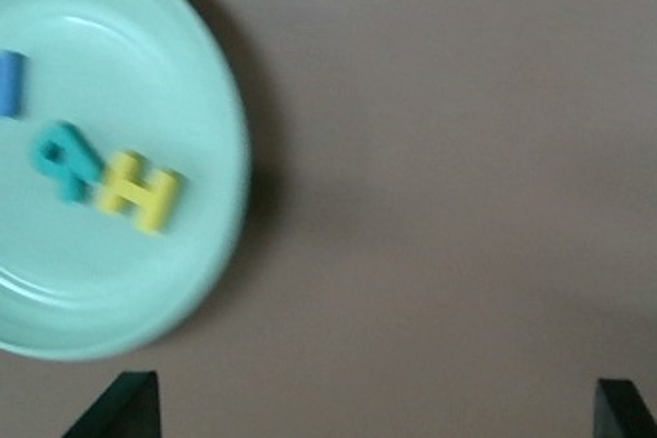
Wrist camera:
depth of the mint green plate at (40, 275):
36.4 cm
end effector lateral offset to the mint green plate at (40, 275):
left: 18.1 cm
